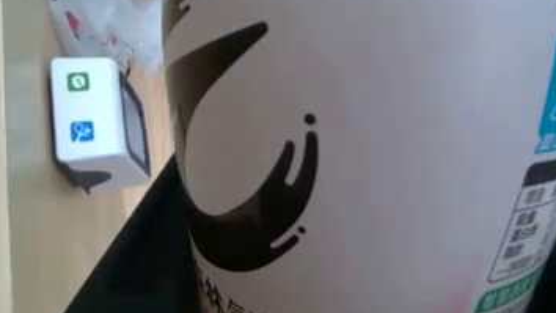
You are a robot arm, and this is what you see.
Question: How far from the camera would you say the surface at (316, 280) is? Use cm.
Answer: 6.9

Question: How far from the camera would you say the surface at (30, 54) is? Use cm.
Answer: 41.1

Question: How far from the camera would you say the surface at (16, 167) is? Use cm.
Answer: 33.8

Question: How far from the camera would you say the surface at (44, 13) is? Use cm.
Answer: 47.6

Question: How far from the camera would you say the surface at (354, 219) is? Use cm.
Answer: 6.4

